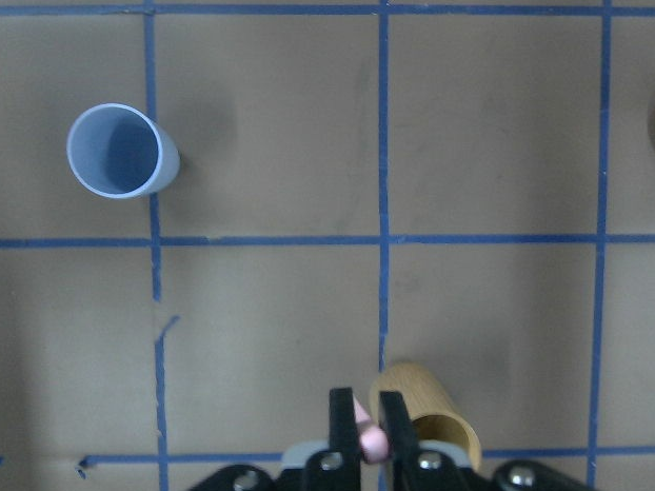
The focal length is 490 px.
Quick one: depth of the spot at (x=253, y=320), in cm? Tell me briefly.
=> The camera is separated from the spot at (x=253, y=320) by 53.1 cm.
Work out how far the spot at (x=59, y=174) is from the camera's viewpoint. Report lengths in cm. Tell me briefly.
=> The depth of the spot at (x=59, y=174) is 51.6 cm.
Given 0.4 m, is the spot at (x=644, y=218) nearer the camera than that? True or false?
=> False.
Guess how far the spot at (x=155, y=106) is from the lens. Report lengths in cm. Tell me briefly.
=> In camera coordinates, the spot at (x=155, y=106) has a depth of 51.0 cm.
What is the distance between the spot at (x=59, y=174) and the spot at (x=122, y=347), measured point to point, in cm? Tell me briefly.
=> The spot at (x=122, y=347) lies at a distance from the spot at (x=59, y=174) of about 19.6 cm.
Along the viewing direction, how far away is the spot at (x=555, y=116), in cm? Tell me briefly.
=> From where the picture was taken, the spot at (x=555, y=116) is about 51.2 cm away.
